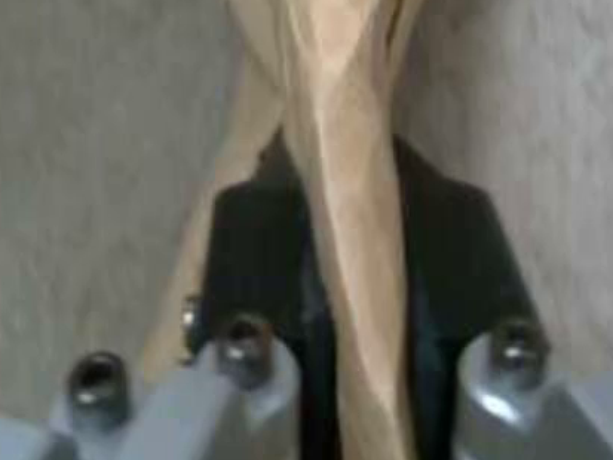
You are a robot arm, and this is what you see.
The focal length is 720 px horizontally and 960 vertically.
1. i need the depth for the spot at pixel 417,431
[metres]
Approx. 0.10 metres
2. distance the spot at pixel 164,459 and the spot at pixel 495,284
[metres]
Approx. 0.05 metres
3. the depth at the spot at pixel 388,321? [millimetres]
Approx. 95 millimetres
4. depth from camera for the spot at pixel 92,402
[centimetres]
Approx. 8 centimetres
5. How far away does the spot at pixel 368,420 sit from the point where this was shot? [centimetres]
Approx. 9 centimetres
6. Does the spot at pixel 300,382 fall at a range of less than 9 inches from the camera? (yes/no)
Yes
